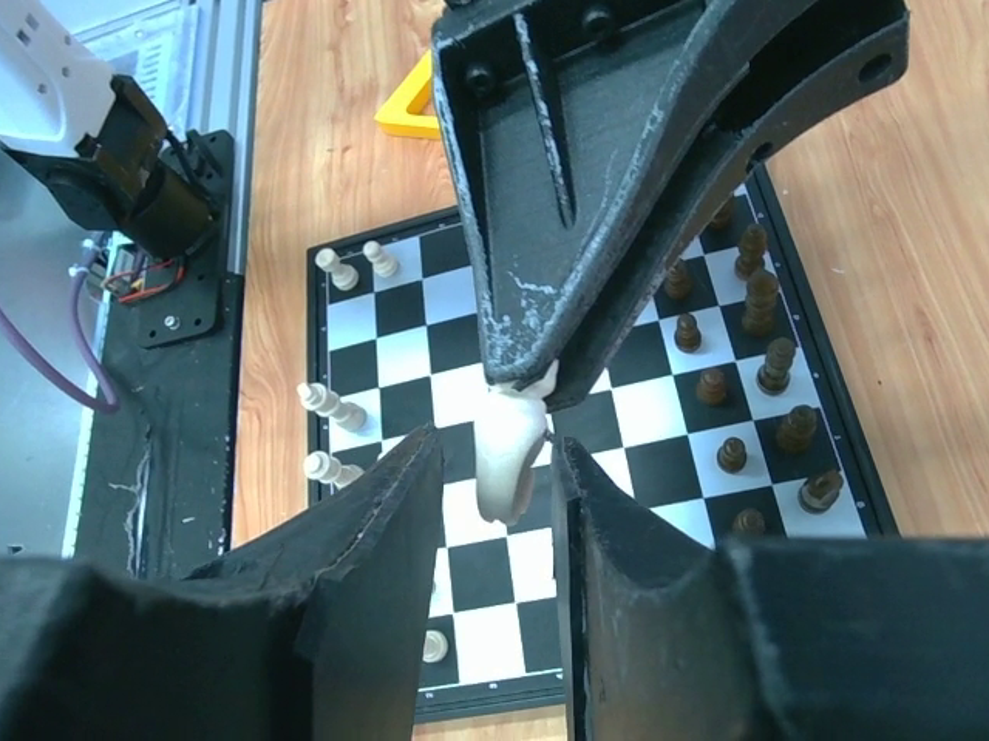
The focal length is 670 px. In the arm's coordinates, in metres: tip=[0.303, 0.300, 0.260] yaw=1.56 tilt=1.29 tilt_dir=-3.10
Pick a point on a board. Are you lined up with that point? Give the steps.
Board: at (393, 328)
Where the gripper would land if lowered straight down: (493, 446)
Error right in the image: about -0.129 m
Error up in the image: about 0.156 m
Image right, in the arm's axes = (cos(yaw), sin(yaw)) = (cos(1.56), sin(1.56)) = (0.011, 1.000)
Image up, in the arm's axes = (-sin(yaw), cos(yaw)) = (-1.000, 0.011)
Move = error right * image right + error up * image up = -0.129 * (0.011, 1.000) + 0.156 * (-1.000, 0.011) = (-0.157, -0.127) m
Target = tip + move = (0.303, 0.300) + (-0.157, -0.127) = (0.146, 0.173) m
Length of the move = sqrt((-0.157)^2 + (-0.127)^2) = 0.202 m
Lined up (within 0.02 m)? 0.202 >= 0.02, so no
